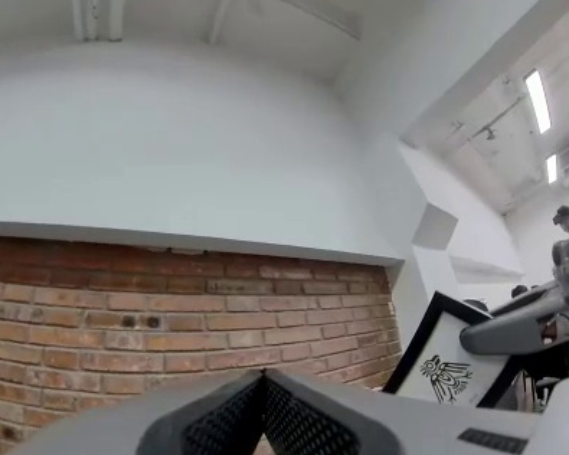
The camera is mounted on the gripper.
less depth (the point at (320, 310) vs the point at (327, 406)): The point at (327, 406).
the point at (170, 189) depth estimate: 62 centimetres.
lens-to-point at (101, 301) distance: 48 centimetres.
